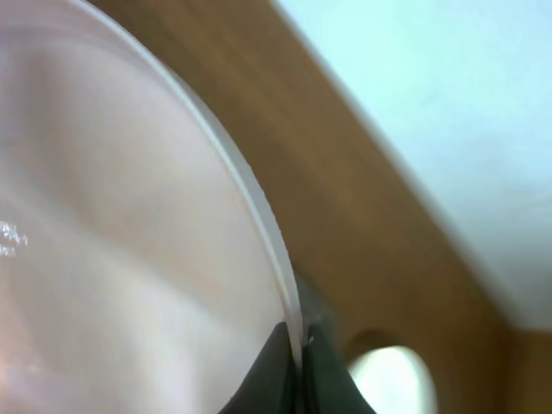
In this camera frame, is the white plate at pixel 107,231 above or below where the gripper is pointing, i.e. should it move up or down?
up
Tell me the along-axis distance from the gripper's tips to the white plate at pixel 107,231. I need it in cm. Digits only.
3.3
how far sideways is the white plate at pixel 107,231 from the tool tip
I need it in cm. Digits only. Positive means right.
-6.1
